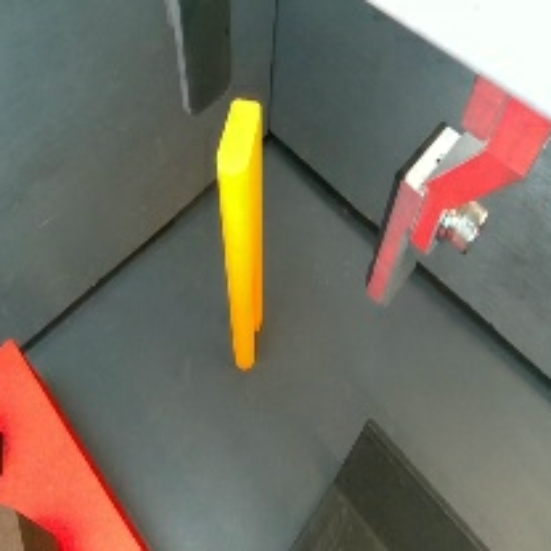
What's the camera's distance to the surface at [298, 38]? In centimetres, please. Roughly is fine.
Approx. 39 centimetres
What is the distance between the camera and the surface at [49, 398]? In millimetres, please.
Approx. 245 millimetres
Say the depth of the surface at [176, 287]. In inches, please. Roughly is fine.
Approx. 13 inches
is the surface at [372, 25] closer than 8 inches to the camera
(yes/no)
No
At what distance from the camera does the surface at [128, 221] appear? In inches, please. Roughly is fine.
Approx. 13 inches
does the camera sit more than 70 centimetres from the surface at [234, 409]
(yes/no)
No
